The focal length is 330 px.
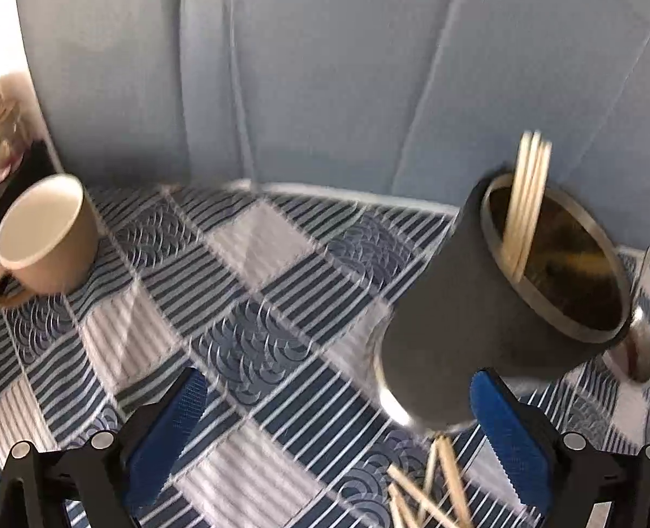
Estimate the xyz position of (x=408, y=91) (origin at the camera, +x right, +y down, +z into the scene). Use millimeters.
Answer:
(69, -145, 249)

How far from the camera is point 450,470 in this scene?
7.98 inches

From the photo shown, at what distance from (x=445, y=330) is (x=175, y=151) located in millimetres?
293

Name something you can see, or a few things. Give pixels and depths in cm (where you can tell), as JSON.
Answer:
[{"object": "patterned tablecloth", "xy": [241, 337], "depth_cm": 25.0}, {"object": "black metal cup", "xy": [490, 315], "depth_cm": 12.5}, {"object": "beige mug", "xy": [46, 240]}]

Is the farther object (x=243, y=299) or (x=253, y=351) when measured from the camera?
(x=243, y=299)

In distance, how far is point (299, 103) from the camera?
10.36 inches

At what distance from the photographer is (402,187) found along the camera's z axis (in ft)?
1.122

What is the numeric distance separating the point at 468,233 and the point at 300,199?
0.236 m

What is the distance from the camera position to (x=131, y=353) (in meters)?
0.224

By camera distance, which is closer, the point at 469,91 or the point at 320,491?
the point at 320,491

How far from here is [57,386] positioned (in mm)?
193

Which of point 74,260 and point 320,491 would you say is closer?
point 320,491

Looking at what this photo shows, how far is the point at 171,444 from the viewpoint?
7.9 cm

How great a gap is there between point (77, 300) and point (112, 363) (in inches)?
2.97

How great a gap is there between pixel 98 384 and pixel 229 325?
0.395 ft

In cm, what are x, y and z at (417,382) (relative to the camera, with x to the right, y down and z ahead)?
(5.8, 7.4, 19.5)

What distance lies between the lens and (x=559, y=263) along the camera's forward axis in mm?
171

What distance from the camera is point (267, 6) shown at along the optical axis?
0.191 m
